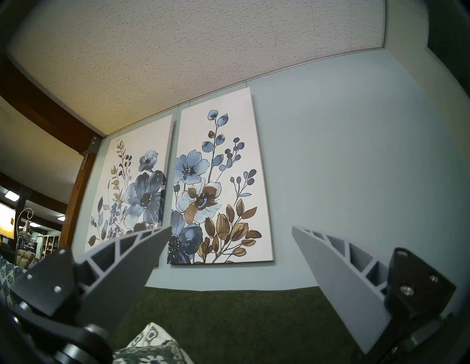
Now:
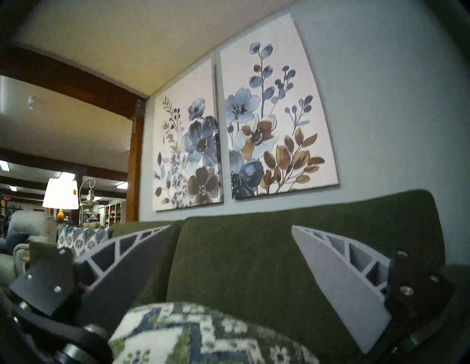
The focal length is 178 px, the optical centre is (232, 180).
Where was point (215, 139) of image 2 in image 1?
[160, 195]
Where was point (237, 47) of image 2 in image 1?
[197, 110]
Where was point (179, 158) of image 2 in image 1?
[120, 208]
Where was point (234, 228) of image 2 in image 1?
[155, 308]
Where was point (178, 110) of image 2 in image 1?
[130, 157]
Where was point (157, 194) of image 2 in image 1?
[90, 244]
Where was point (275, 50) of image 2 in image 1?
[230, 121]
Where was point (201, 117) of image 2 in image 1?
[151, 170]
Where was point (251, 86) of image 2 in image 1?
[203, 150]
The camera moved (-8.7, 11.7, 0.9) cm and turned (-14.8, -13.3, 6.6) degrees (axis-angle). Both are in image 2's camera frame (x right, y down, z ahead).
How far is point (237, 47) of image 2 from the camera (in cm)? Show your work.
Same point in image 1: (197, 110)
Lens distortion: too large to triangulate
Depth by eye: about 125.1 cm
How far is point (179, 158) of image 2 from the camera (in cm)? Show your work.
Same point in image 1: (120, 208)
Lens distortion: too large to triangulate
Depth by eye: about 148.8 cm
